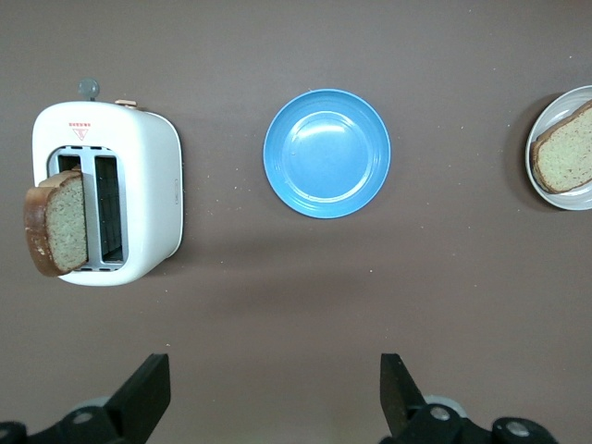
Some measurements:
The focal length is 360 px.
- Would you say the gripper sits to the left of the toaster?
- no
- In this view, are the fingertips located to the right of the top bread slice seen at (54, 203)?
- yes
